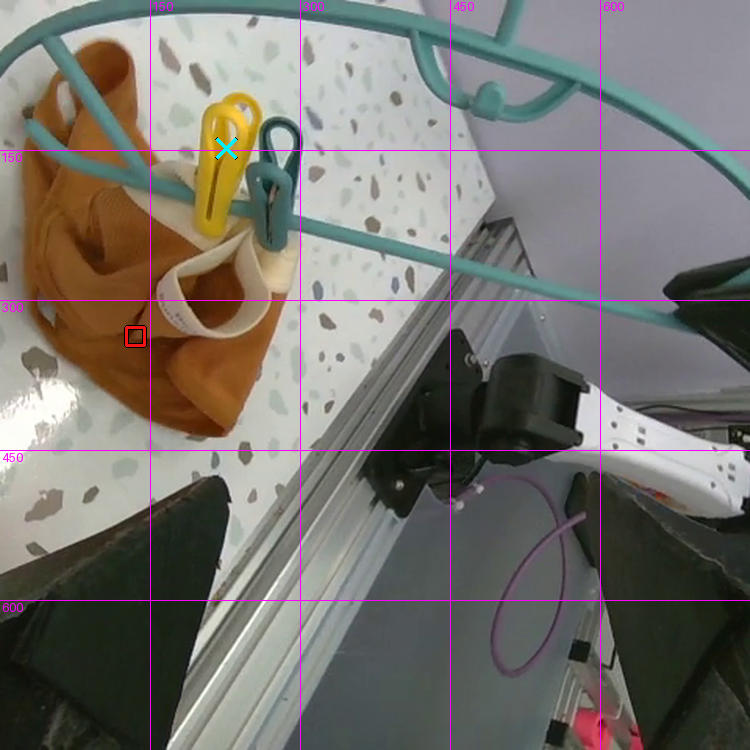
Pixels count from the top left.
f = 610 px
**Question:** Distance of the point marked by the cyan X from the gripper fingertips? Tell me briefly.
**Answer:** I estimate 154 mm.

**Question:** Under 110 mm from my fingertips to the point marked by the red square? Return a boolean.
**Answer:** false

